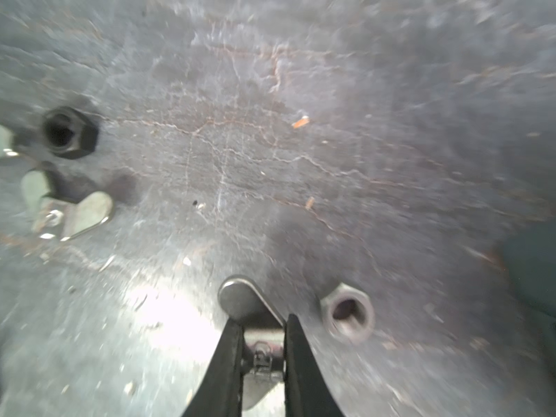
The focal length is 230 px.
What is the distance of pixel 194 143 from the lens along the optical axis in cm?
11.9

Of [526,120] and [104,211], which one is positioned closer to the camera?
[104,211]

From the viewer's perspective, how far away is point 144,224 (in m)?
0.12

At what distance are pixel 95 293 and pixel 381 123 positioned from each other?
0.562 feet

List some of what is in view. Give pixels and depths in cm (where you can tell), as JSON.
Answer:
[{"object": "silver wing nut", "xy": [243, 301]}, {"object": "worktop", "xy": [297, 144], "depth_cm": 12.2}]

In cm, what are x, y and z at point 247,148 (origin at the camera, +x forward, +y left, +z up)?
(12.0, 1.6, 3.0)

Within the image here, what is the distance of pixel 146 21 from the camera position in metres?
0.12

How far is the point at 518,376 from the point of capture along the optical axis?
0.13m

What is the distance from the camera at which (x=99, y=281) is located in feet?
0.39

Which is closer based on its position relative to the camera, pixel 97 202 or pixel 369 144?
pixel 97 202

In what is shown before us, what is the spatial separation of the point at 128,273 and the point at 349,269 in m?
0.12

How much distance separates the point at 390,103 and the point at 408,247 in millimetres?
71

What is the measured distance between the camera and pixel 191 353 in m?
0.12

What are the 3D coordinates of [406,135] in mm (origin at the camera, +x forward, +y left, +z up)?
(125, -67, 36)

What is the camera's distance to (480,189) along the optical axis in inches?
5.03

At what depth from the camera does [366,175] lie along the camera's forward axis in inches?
4.89

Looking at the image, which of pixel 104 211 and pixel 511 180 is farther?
pixel 511 180

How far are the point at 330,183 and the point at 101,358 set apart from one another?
0.15 m
